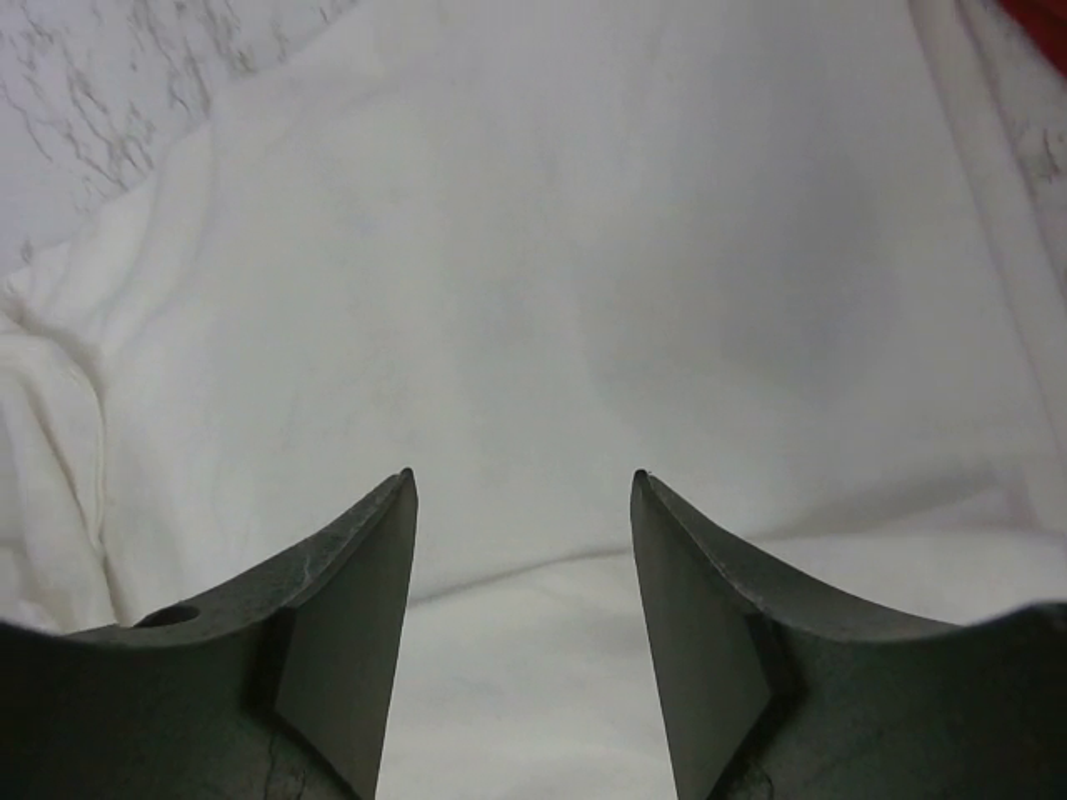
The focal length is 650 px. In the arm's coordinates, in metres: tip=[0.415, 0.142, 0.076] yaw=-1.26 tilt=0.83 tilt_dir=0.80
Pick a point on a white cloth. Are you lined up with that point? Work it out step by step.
White cloth: pixel (524, 250)
Spot straight below the gripper: (612, 440)
Error right in the picture ≈ -0.028 m
Error up in the picture ≈ 0.059 m
Picture right, in the arm's axes = (cos(yaw), sin(yaw)) = (cos(-1.26), sin(-1.26)) = (0.306, -0.952)
Picture up, in the arm's axes = (-sin(yaw), cos(yaw)) = (0.952, 0.306)
Move = error right × picture right + error up × picture up = -0.028 × (0.306, -0.952) + 0.059 × (0.952, 0.306) = (0.048, 0.045) m
Target = tip + move = (0.415, 0.142) + (0.048, 0.045) = (0.463, 0.187) m
Length of the move = √(0.048² + 0.045²) = 0.066 m
Lined up (within 0.02 m)? 0.066 ≥ 0.02, so no
